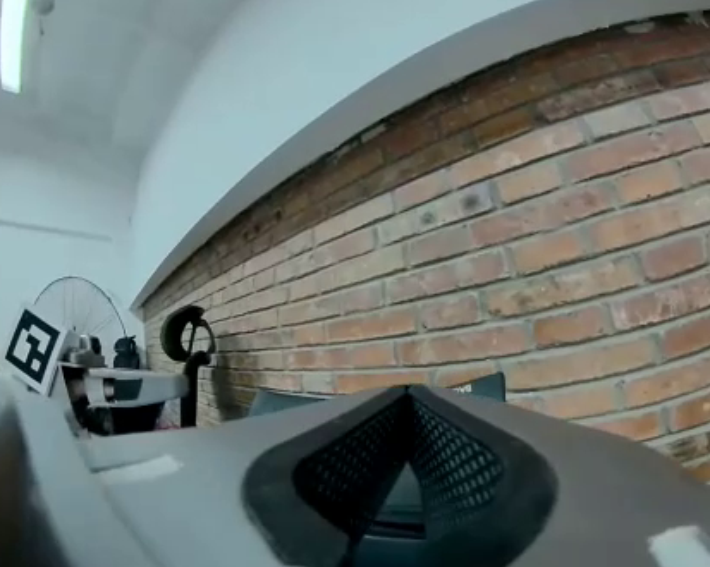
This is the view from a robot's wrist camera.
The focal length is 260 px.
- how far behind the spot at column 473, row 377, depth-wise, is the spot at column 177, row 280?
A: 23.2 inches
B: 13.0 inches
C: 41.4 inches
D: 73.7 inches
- C: 41.4 inches
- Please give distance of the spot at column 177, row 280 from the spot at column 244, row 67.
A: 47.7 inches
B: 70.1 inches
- A: 47.7 inches
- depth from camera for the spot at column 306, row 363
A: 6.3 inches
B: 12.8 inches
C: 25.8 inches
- C: 25.8 inches
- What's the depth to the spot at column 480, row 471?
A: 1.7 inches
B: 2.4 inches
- B: 2.4 inches
